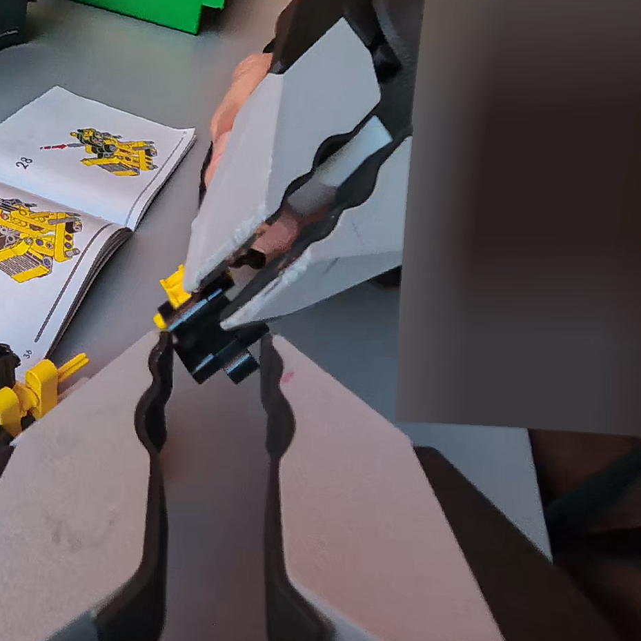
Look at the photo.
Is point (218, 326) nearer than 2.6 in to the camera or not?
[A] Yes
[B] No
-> B
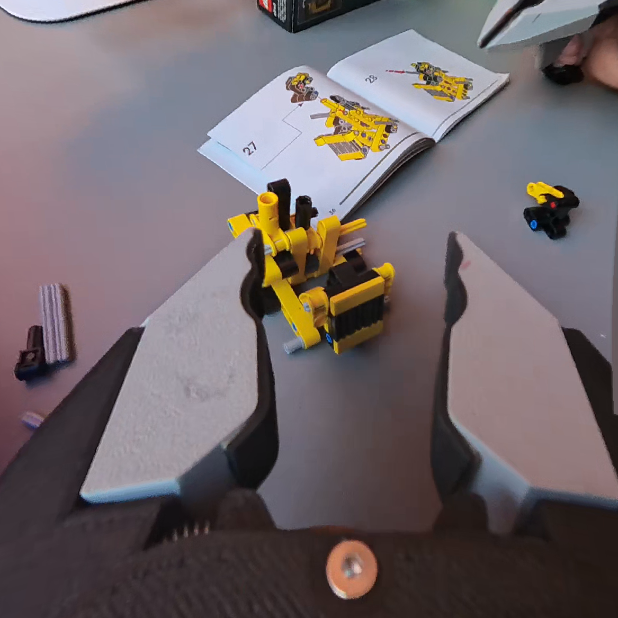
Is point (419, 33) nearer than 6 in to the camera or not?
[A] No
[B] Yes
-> A
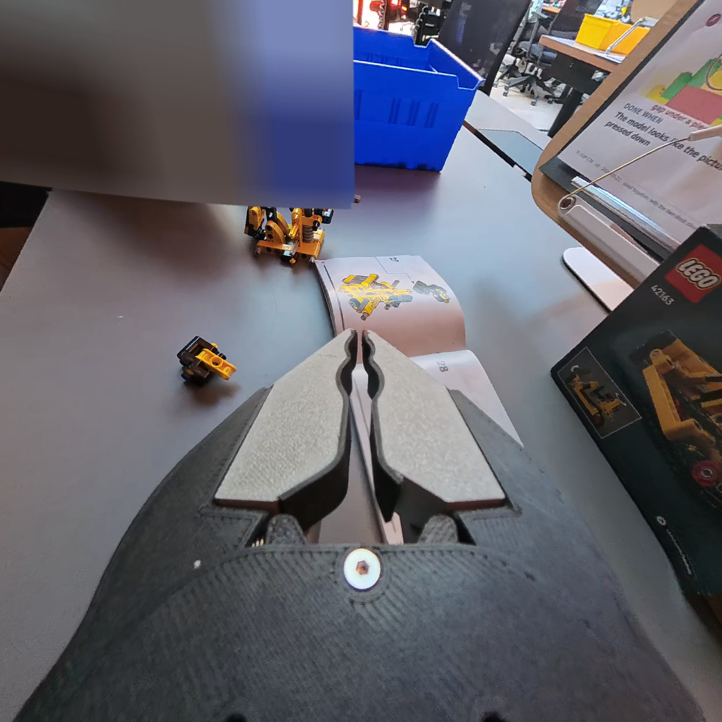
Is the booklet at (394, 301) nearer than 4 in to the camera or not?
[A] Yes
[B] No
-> B
